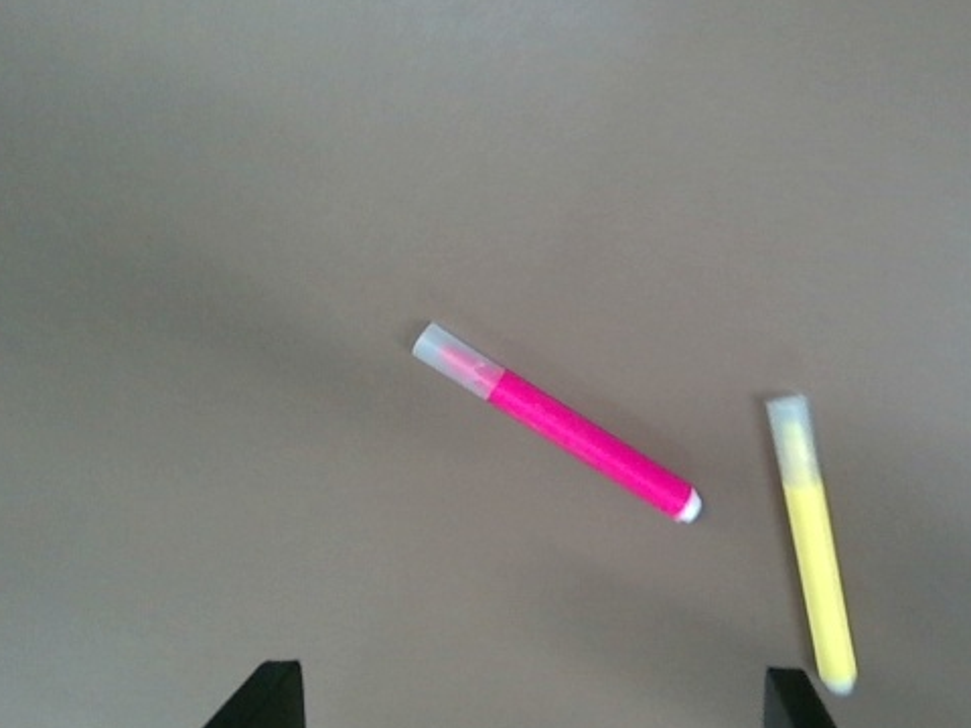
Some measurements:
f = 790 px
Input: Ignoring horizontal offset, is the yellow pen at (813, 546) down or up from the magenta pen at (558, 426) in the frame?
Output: down
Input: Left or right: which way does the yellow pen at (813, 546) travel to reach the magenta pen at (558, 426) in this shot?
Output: left
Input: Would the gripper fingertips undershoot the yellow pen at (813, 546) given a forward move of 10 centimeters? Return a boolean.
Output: true
